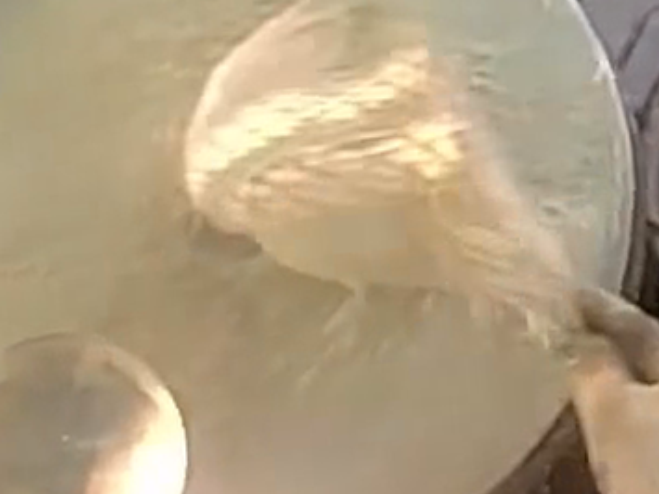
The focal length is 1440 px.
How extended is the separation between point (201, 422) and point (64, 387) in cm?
8.0

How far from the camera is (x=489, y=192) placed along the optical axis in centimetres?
68.8

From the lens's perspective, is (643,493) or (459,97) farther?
(459,97)

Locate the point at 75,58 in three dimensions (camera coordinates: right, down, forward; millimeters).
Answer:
(-132, -98, 752)

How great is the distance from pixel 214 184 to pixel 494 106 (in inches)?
5.76

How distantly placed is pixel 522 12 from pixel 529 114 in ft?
0.203

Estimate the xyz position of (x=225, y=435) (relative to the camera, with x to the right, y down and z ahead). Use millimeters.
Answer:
(-48, 87, 676)

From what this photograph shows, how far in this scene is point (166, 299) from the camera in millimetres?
720

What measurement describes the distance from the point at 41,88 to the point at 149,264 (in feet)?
0.359

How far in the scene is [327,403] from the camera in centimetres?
68.7

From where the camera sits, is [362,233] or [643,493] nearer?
[643,493]

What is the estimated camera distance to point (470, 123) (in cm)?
70.8

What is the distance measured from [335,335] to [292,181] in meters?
0.077

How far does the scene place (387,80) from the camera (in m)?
0.714

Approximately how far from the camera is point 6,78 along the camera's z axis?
74.9 cm

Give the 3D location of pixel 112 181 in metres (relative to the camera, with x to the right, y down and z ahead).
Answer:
(-0.110, -0.034, 0.737)

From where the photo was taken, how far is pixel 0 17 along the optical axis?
76.3 centimetres

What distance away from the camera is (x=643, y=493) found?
580 millimetres

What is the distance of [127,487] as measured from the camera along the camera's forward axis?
0.617 meters

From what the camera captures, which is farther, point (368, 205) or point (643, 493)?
point (368, 205)

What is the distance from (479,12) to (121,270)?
0.748 ft
